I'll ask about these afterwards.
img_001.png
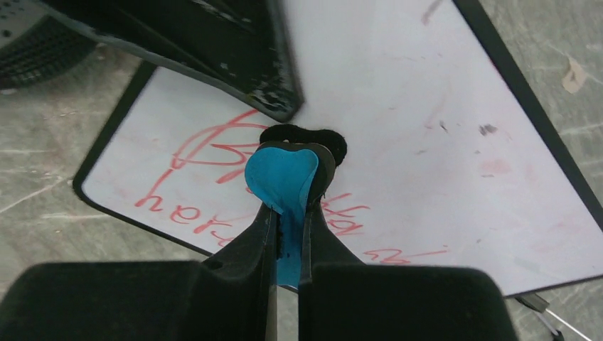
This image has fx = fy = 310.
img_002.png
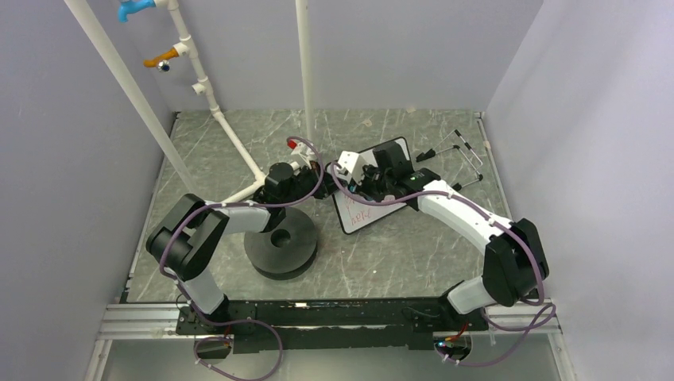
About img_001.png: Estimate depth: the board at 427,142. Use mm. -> 134
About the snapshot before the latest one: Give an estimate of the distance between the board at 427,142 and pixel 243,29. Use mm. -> 88
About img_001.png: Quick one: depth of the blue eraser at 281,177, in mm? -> 121
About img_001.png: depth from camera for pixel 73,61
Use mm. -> 219
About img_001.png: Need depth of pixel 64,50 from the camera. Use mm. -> 217
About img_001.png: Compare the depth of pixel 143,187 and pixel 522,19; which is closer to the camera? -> pixel 143,187
